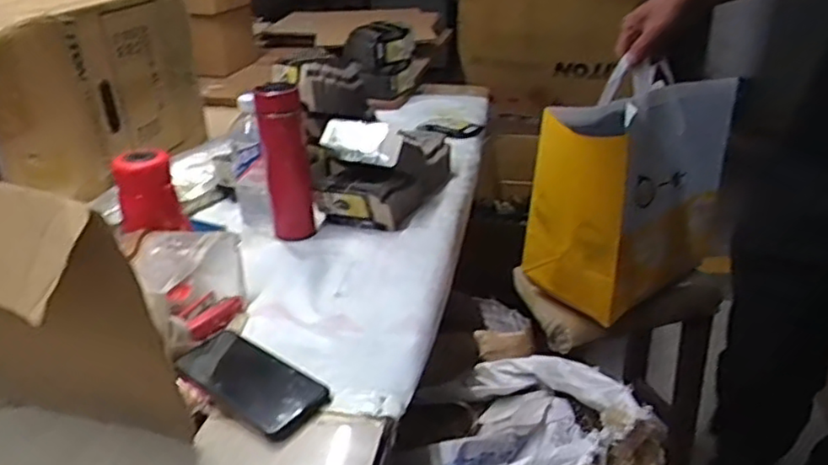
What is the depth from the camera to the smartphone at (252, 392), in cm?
66.8
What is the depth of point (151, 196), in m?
0.767
